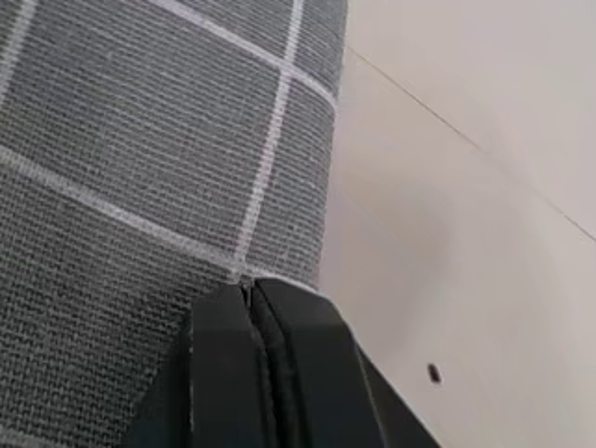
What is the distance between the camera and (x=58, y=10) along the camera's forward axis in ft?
0.350

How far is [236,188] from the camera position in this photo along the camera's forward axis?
111 millimetres

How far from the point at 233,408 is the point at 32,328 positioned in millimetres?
31

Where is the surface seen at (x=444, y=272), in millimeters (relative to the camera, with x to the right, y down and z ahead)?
(32, 11, 166)

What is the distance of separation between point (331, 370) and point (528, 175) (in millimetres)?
156

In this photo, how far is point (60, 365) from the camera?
0.265 feet

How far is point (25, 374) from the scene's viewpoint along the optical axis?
78mm

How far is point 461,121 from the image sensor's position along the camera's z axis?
0.696ft

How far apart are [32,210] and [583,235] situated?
0.159 m

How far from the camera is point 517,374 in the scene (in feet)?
0.512

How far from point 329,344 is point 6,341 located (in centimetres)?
3.6

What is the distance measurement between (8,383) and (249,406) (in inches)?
1.18

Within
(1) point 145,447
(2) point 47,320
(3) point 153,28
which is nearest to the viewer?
(1) point 145,447

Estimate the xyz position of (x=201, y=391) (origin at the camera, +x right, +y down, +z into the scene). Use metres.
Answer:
(-0.009, 0.015, 0.064)

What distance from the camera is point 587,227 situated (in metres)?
0.208

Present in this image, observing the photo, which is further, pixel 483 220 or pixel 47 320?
pixel 483 220

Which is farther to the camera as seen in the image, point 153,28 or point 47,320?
point 153,28

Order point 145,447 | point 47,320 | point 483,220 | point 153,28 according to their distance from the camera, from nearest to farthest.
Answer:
point 145,447 → point 47,320 → point 153,28 → point 483,220

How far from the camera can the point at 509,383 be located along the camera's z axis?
6.04 inches

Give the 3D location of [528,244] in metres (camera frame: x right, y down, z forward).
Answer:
(0.056, 0.005, 0.189)

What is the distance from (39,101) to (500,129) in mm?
153

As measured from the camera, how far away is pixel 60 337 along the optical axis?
0.271 feet

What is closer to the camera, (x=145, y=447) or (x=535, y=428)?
(x=145, y=447)
